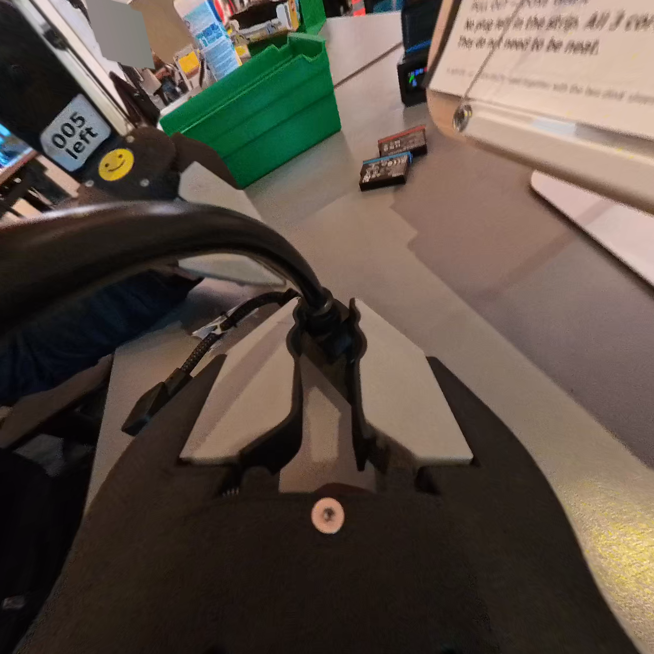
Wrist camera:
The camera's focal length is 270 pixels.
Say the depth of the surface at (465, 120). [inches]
5.8 inches
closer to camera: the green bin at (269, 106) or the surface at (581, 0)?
the surface at (581, 0)
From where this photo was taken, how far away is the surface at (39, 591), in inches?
10.7 inches
